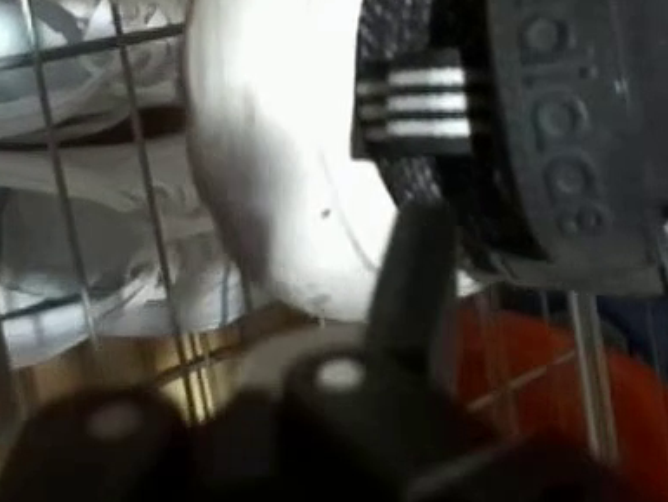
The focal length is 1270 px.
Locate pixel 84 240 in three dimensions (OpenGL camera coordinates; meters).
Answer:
(-0.107, 0.006, -0.590)

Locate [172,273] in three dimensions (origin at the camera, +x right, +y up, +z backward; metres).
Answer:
(-0.073, -0.009, -0.629)

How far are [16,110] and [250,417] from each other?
46.8cm

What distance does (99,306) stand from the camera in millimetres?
600

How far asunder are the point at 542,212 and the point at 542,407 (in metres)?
0.552

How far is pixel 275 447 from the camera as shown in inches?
4.61

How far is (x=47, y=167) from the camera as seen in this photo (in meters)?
0.576

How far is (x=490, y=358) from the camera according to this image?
733mm

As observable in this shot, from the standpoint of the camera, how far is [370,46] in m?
0.206

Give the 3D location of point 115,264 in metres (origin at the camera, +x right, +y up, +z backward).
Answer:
(-0.095, -0.005, -0.599)

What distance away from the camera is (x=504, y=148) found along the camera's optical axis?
0.180 meters

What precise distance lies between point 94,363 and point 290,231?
0.510 meters

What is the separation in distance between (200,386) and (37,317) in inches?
7.35

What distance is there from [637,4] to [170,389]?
1.963 ft

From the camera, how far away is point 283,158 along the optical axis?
8.43 inches

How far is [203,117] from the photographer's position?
21.9cm

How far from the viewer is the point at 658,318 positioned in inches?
29.42
